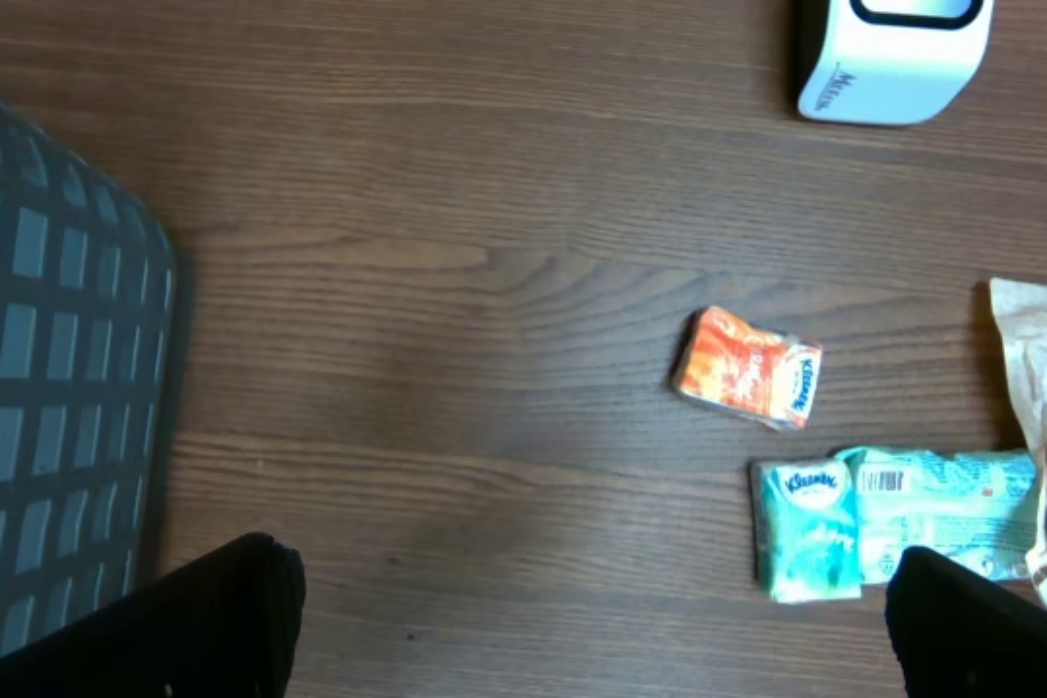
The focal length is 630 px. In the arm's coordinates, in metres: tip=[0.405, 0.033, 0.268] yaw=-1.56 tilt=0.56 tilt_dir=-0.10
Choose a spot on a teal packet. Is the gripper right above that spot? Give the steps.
Teal packet: pixel (801, 491)
Where the gripper would land: (555, 456)
Gap right in the image ≈ 0.134 m
Gap up in the image ≈ -0.016 m
Image right, in the arm's axes = (cos(yaw), sin(yaw)) = (cos(-1.56), sin(-1.56)) = (0.011, -1.000)
Image up, in the arm's axes = (-sin(yaw), cos(yaw)) = (1.000, 0.011)
Move = gap right * image right + gap up * image up = 0.134 * (0.011, -1.000) + (-0.016) * (1.000, 0.011) = (-0.015, -0.134) m
Target = tip + move = (0.405, 0.033) + (-0.015, -0.134) = (0.390, -0.101) m
Distance to move = sqrt((-0.015)^2 + (-0.134)^2) = 0.135 m
Lined up (within 0.02 m)? 0.135 >= 0.02, so no
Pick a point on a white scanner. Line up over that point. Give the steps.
White scanner: pixel (890, 51)
Where the gripper would land: (555, 456)
Gap right in the image ≈ 0.173 m
Gap up in the image ≈ 0.219 m
Image right, in the arm's axes = (cos(yaw), sin(yaw)) = (cos(-1.56), sin(-1.56)) = (0.011, -1.000)
Image up, in the arm's axes = (-sin(yaw), cos(yaw)) = (1.000, 0.011)
Move = gap right * image right + gap up * image up = 0.173 * (0.011, -1.000) + 0.219 * (1.000, 0.011) = (0.221, -0.171) m
Target = tip + move = (0.405, 0.033) + (0.221, -0.171) = (0.626, -0.138) m
Distance to move = sqrt(0.221^2 + (-0.171)^2) = 0.279 m
Lined up already (within 0.02 m)? 0.279 >= 0.02, so no
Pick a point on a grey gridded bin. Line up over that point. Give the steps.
Grey gridded bin: pixel (68, 245)
Where the gripper would land: (555, 456)
Gap right in the image ≈ -0.191 m
Gap up in the image ≈ 0.086 m
Image right, in the arm's axes = (cos(yaw), sin(yaw)) = (cos(-1.56), sin(-1.56)) = (0.011, -1.000)
Image up, in the arm's axes = (-sin(yaw), cos(yaw)) = (1.000, 0.011)
Move = gap right * image right + gap up * image up = -0.191 * (0.011, -1.000) + 0.086 * (1.000, 0.011) = (0.084, 0.192) m
Target = tip + move = (0.405, 0.033) + (0.084, 0.192) = (0.489, 0.225) m
Distance to move = sqrt(0.084^2 + 0.192^2) = 0.210 m
Lined up already (within 0.02 m)? 0.210 >= 0.02, so no
